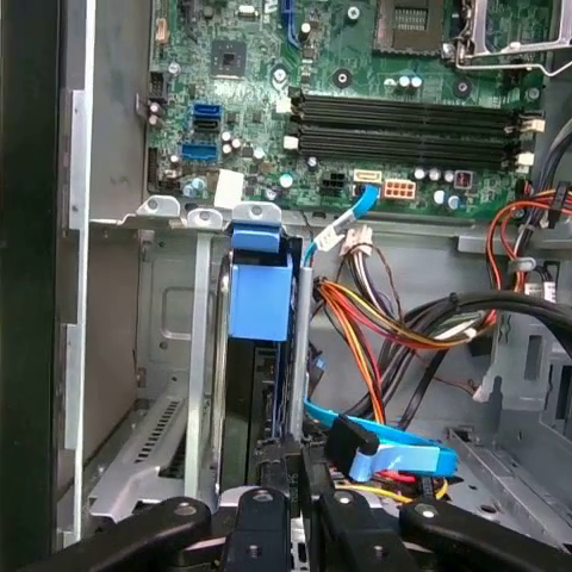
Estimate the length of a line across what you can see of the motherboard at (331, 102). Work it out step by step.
True size ≈ 24.0 cm
Edge pixels: (150, 92), (539, 114)
Size in pixels = √((539 - 150)² + (114 - 92)²) = 390 px
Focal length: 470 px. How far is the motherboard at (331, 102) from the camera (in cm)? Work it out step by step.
Distance = focal length × true size / size in pixels = 470 × 24.0 / 390 = 28.9 cm
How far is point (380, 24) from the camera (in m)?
0.292
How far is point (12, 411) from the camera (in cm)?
15.7
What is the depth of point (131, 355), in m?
0.311
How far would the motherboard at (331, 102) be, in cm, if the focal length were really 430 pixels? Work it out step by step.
Distance = focal length × true size / size in pixels = 430 × 24.0 / 390 = 26.5 cm
